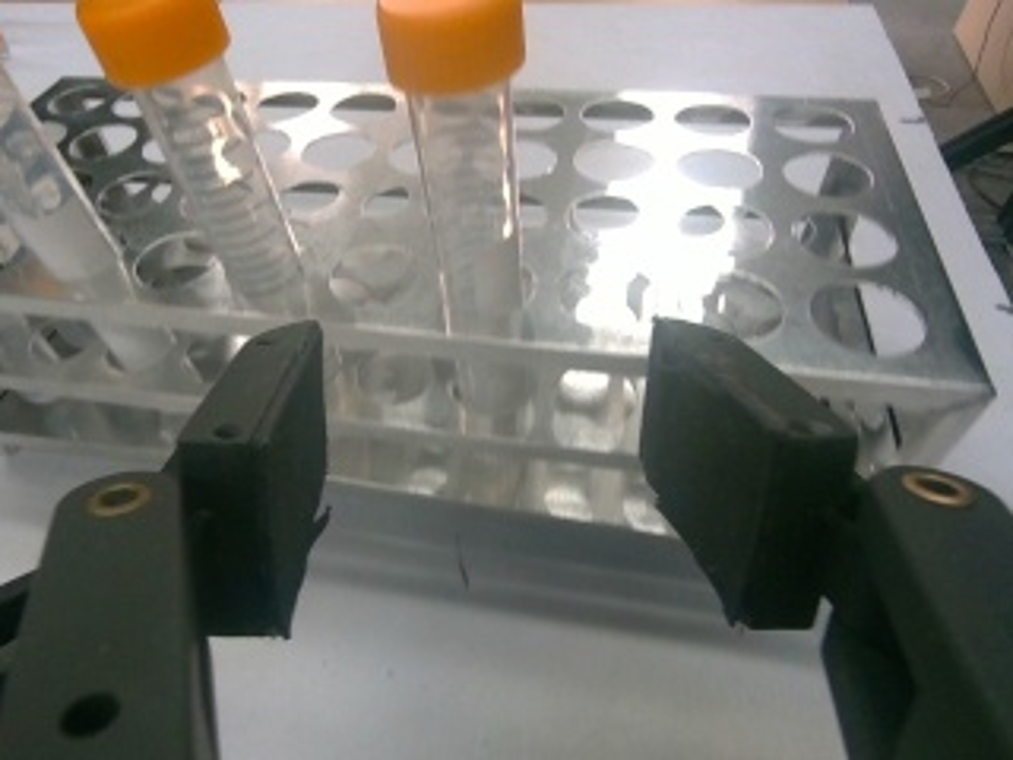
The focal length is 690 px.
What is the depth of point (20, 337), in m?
0.182
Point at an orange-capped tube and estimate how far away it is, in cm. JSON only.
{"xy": [454, 39], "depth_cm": 9.3}
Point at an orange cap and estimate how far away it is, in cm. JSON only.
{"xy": [153, 39], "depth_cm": 10.2}
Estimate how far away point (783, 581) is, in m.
0.078
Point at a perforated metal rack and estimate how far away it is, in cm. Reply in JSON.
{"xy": [720, 210], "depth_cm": 14.9}
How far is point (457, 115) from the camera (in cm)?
10.4
